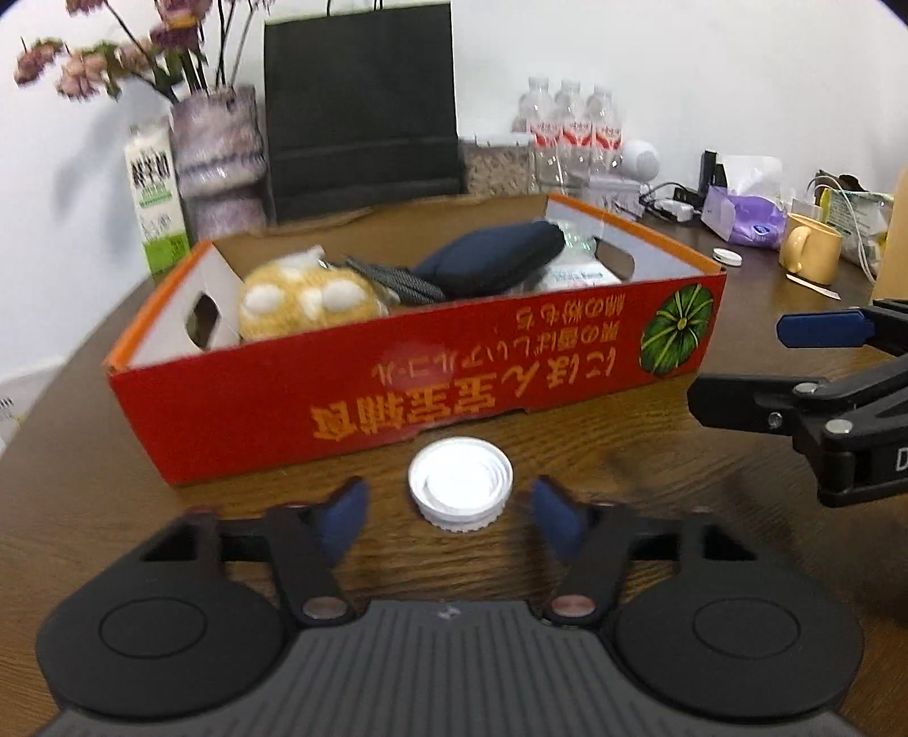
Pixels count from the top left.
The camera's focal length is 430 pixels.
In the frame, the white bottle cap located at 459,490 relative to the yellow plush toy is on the right.
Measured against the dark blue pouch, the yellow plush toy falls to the left in the image.
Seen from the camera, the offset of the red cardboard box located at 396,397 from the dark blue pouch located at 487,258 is 1.7 inches left, 3.0 inches down and 1.8 inches back.
